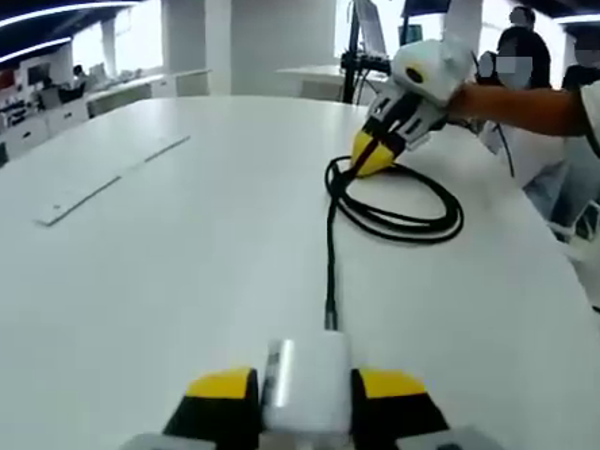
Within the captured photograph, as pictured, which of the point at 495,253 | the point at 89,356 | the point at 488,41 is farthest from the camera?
the point at 488,41

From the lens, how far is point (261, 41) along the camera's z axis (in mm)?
4139

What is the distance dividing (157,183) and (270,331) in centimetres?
24.6

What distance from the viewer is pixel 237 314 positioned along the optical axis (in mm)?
166

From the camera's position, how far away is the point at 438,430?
5.8 centimetres

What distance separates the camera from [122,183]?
314 millimetres

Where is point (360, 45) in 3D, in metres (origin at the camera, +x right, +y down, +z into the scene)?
(0.203, -0.614, 0.816)

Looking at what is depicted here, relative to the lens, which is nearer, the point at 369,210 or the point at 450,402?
the point at 450,402

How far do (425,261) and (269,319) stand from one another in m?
0.13

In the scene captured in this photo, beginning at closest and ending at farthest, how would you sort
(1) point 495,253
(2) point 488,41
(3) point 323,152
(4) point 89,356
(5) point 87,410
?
(5) point 87,410, (4) point 89,356, (1) point 495,253, (3) point 323,152, (2) point 488,41

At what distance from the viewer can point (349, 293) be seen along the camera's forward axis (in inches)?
7.25

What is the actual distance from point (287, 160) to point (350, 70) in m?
0.72

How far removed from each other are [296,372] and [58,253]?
25.3cm

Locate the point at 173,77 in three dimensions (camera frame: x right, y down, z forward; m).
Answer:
(-1.390, -1.644, 2.629)

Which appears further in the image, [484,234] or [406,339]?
[484,234]

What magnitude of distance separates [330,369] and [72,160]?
0.57 metres

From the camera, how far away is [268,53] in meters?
4.22

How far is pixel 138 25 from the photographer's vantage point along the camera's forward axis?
11.938 ft

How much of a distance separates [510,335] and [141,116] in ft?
2.77

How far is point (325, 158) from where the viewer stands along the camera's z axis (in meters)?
0.38

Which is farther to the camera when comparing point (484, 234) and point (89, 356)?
point (484, 234)

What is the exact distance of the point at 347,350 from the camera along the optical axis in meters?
0.11

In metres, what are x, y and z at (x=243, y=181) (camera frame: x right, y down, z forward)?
(-0.063, -0.049, 0.314)
